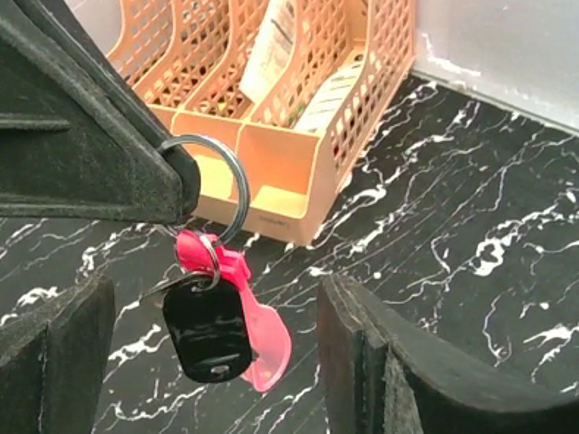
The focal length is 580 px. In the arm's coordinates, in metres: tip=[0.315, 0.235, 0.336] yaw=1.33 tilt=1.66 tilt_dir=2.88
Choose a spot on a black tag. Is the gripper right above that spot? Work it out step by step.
Black tag: at (204, 318)
Where the gripper would land: (215, 284)
Gap right in the picture ~ -0.006 m
Gap up in the picture ~ -0.002 m
Picture right, in the arm's axes = (cos(yaw), sin(yaw)) = (cos(1.33), sin(1.33)) = (0.238, 0.971)
Picture up, in the arm's axes = (-sin(yaw), cos(yaw)) = (-0.971, 0.238)
Move = gap right * picture right + gap up * picture up = -0.006 * (0.238, 0.971) + (-0.002) * (-0.971, 0.238) = (0.001, -0.006) m
Target = tip + move = (0.315, 0.235) + (0.001, -0.006) = (0.316, 0.229) m
Length of the move = sqrt(0.001**2 + (-0.006)**2) = 0.006 m
Lined up (within 0.02 m)? 0.006 < 0.02, so yes
